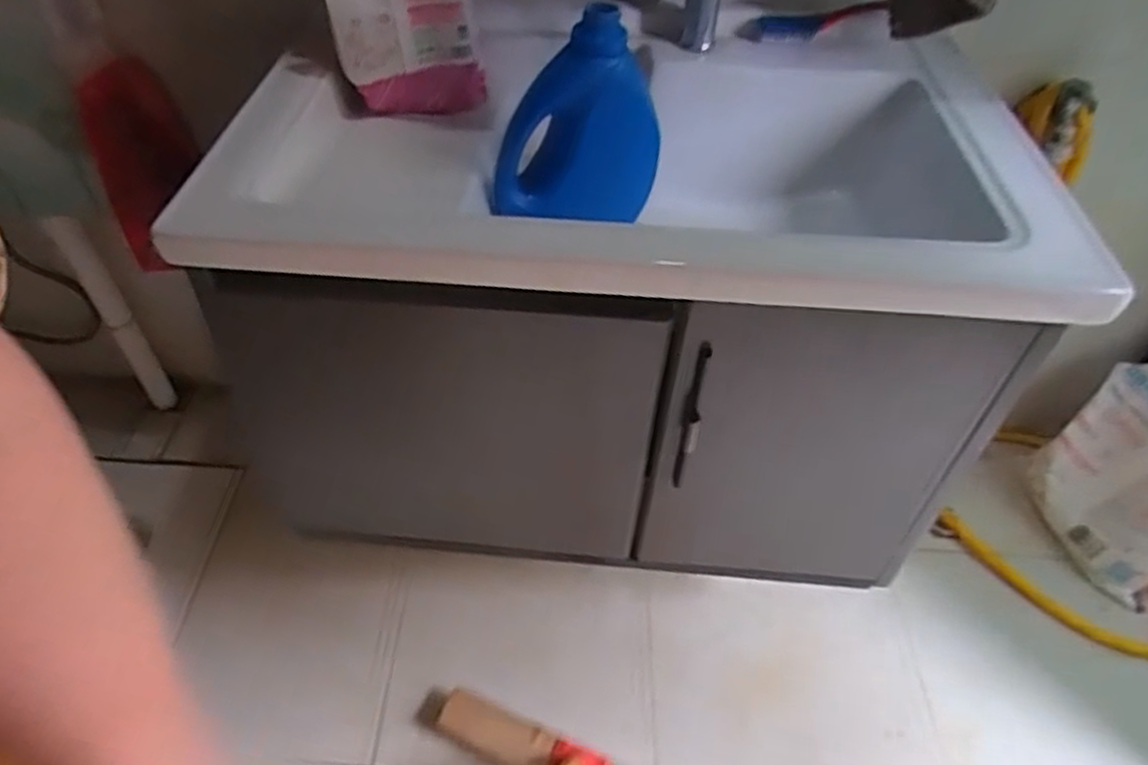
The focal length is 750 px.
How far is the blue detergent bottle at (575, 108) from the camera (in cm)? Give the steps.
Edges: (592, 3), (592, 222)
Actual size ~ 23.0 cm
Size in pixels = 222 - 3 = 219 px
Distance from the camera = focal length * actual size / size in pixels = 750 * 23.0 / 219 = 78.8 cm
